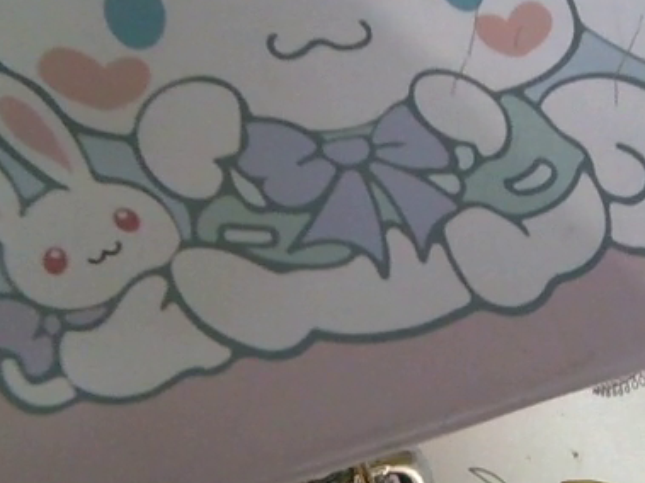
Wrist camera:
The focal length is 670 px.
Next, the distance between the point at column 143, row 295 and the pastel cartoon tin box at column 307, row 125. Roughly is fine.
Answer:
Estimated: 2 cm.
Next, the distance between the point at column 142, row 223 and the point at column 429, row 278. Roughly is fine.
Answer:
Estimated: 3 cm.
Next, the distance between the point at column 154, row 147 and the point at column 375, row 11. Roughly is fine.
Answer:
Estimated: 3 cm.
Where along the depth axis is the pastel cartoon tin box at column 307, row 125, counting from the camera? Roughly is fine.
Answer:
Roughly 7 cm.
Depth of the point at column 96, row 397 from the viewer? Roughly is fine.
Answer:
5 cm.
Give the depth of the point at column 143, row 295 relative to the camera. Roughly is fine.
Answer:
That's 6 cm.
Can you tell how far the point at column 429, row 278 is from the camera? Roughly is fine.
Answer:
Roughly 6 cm from the viewpoint.
